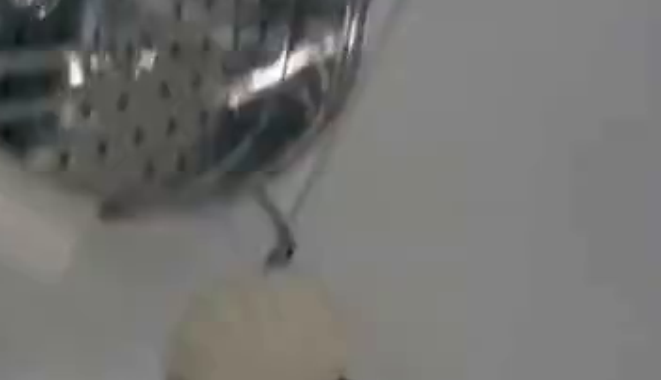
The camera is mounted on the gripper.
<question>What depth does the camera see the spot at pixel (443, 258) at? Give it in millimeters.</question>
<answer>538mm.</answer>
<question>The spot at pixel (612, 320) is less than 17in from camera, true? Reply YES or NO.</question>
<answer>NO</answer>
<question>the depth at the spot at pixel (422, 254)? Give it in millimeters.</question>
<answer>Roughly 535mm from the viewpoint.</answer>
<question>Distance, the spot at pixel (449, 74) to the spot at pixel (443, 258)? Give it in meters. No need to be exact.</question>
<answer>They're about 0.18m apart.</answer>
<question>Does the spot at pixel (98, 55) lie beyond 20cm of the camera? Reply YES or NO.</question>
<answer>YES</answer>
